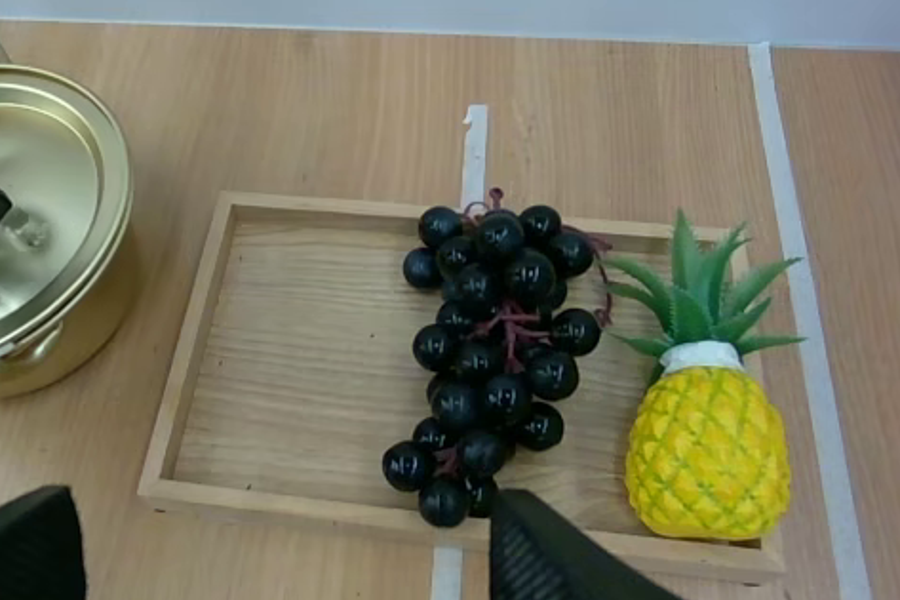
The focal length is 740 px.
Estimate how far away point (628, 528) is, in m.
0.31
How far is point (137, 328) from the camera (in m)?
0.38
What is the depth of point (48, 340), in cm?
30.9
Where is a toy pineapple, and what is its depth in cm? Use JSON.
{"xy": [708, 469], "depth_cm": 26.1}
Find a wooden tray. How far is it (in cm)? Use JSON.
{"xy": [297, 380], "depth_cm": 34.9}
